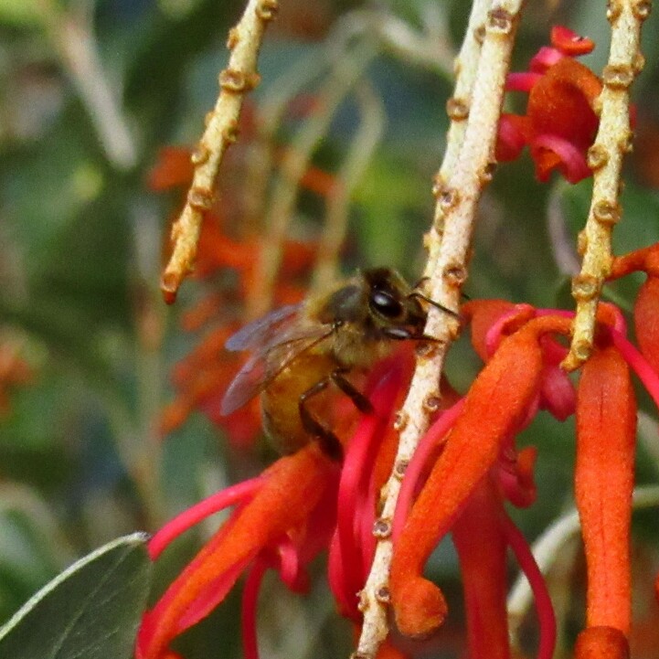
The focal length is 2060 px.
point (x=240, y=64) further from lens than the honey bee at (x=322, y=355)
no
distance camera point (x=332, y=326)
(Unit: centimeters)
14.7 centimeters
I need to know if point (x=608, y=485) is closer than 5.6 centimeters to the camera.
no
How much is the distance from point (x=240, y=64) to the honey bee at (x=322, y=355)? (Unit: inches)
1.3 inches
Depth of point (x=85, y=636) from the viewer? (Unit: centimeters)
12.1 centimeters
